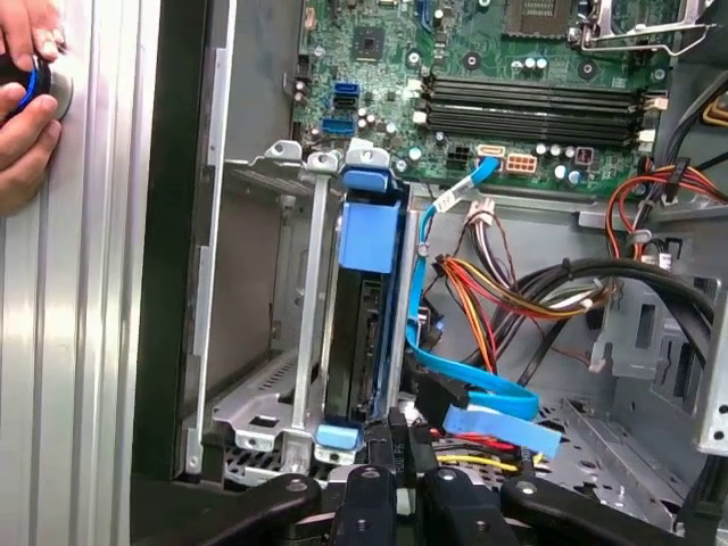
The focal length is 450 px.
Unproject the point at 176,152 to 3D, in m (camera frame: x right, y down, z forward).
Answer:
(-0.072, -0.048, 0.171)

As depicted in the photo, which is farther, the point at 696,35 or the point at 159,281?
the point at 696,35

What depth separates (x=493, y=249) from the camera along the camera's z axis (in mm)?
319

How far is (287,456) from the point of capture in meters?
0.194

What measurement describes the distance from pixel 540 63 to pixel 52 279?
414 mm

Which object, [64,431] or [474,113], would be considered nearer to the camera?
[474,113]

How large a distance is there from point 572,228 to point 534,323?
7.3cm

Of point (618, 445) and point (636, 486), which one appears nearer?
point (636, 486)

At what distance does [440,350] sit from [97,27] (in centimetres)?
37.1

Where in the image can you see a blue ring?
(32, 83)

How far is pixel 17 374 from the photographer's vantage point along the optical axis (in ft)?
1.276

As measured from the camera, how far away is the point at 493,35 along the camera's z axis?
30.1cm

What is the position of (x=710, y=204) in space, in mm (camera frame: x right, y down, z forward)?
(193, -41, 248)

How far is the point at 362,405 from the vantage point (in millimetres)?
192

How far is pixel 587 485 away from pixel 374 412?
0.115 m

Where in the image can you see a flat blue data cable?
(489, 403)

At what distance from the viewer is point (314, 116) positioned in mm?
321

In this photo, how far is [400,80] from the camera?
1.022 feet

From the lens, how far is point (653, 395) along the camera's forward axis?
267 mm
